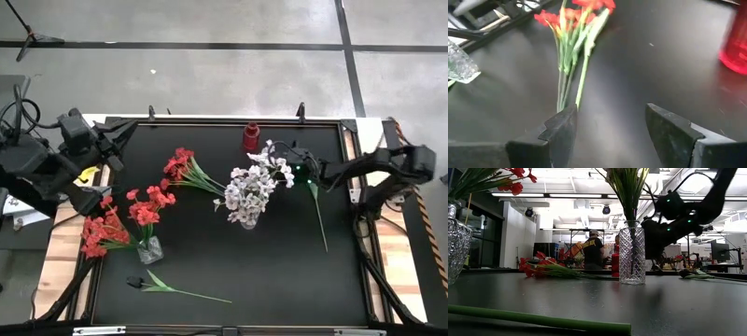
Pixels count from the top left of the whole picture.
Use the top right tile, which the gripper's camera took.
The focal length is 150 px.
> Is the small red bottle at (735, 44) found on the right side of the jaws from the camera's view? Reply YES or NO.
YES.
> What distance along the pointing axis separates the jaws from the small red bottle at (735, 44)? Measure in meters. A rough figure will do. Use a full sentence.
The small red bottle at (735, 44) lies ahead of the gripper tips, along the gripper axis, by 0.06 meters.
